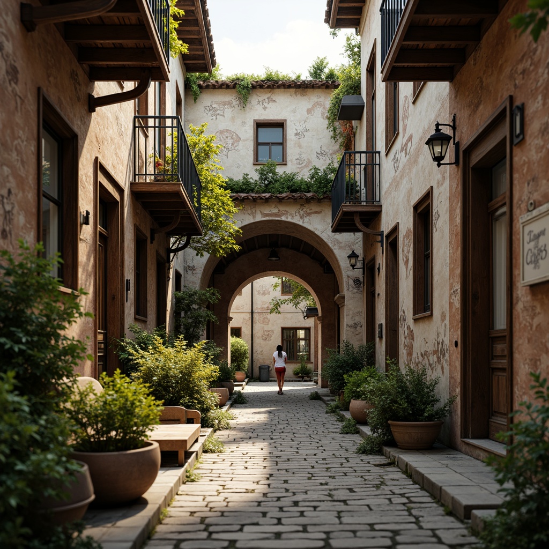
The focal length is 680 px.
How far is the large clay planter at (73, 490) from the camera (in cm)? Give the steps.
Endpoints: (90, 473), (52, 520)
Actual size ~ 32.7 cm
Size in the image = sqrt((90 - 52)**2 + (520 - 473)**2) = 60 px
Depth = focal length * actual size / size in the image = 680 * 32.7 / 60 = 370.6 cm
